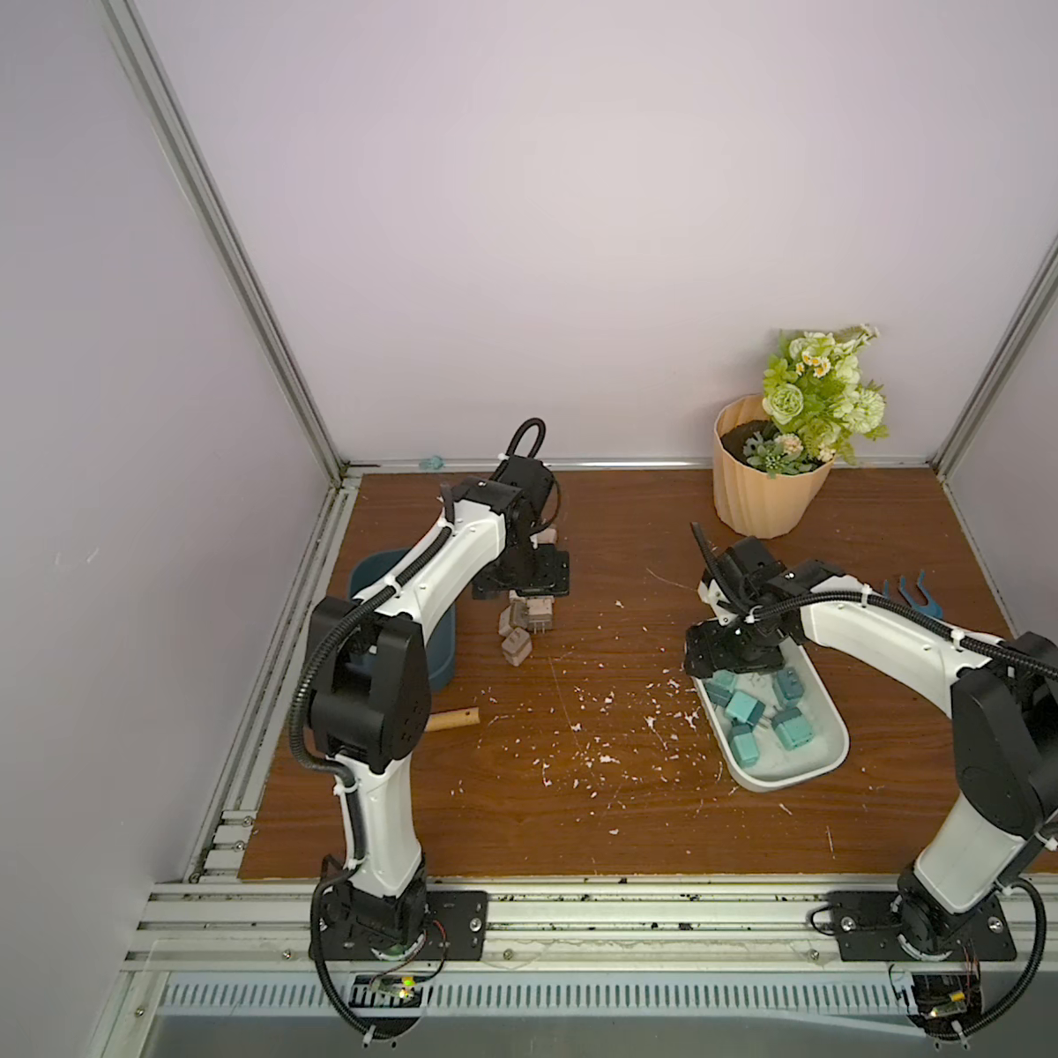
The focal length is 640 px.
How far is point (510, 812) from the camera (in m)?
0.84
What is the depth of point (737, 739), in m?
0.85
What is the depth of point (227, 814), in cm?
86.6
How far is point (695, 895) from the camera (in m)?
0.78
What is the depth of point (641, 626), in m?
1.01
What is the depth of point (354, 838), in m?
0.60
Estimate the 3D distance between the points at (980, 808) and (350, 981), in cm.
69.1
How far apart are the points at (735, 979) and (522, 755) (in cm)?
36.4
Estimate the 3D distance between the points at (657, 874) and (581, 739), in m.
0.19
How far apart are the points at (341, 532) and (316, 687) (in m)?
0.68
